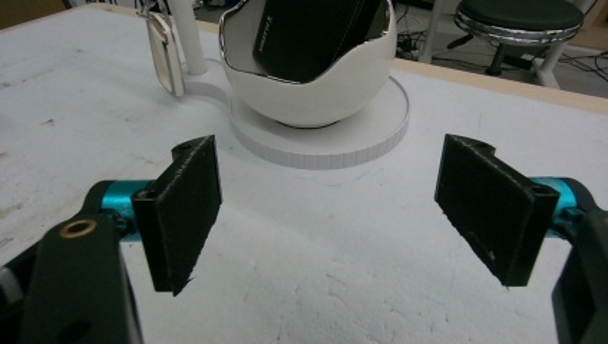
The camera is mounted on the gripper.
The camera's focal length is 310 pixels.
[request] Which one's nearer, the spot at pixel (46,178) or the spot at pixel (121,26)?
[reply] the spot at pixel (46,178)
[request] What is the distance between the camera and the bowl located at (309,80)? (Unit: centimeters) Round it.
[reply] 20 centimetres
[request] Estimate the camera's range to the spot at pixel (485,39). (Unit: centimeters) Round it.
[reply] 85 centimetres
